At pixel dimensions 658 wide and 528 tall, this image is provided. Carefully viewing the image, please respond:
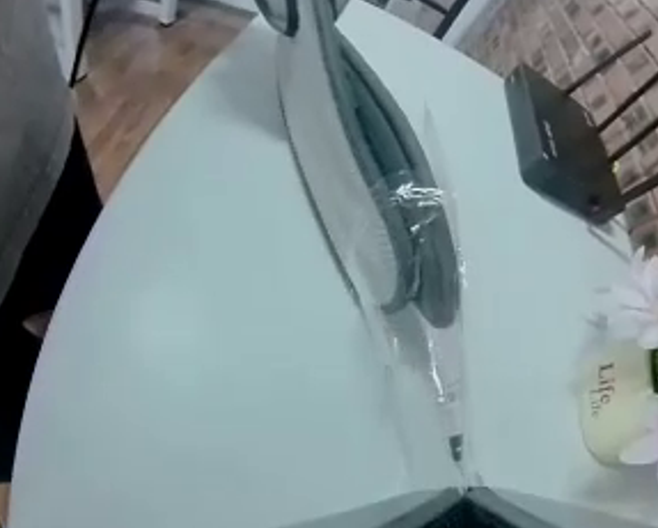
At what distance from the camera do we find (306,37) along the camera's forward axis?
0.218 m

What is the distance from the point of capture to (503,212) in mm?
336

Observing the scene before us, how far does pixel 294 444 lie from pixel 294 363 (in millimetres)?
48

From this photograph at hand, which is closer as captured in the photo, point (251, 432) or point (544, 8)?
point (251, 432)

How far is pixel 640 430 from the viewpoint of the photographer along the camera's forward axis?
0.172 m

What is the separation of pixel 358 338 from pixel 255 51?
0.305 meters

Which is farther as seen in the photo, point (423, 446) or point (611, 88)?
point (611, 88)

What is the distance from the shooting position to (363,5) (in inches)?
18.51

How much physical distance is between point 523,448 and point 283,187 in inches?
10.95

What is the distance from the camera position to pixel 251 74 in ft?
1.084

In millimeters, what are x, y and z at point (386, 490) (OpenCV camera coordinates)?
(26, 138, 185)

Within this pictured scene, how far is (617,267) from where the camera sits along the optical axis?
36.0 centimetres

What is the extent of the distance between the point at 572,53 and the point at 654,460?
40.71 inches

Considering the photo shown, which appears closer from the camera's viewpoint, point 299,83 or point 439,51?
point 299,83

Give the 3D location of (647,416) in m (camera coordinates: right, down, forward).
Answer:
(0.178, 0.087, 0.127)

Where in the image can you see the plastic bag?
(423, 393)

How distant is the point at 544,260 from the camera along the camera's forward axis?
319 millimetres

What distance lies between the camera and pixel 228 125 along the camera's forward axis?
0.294 m
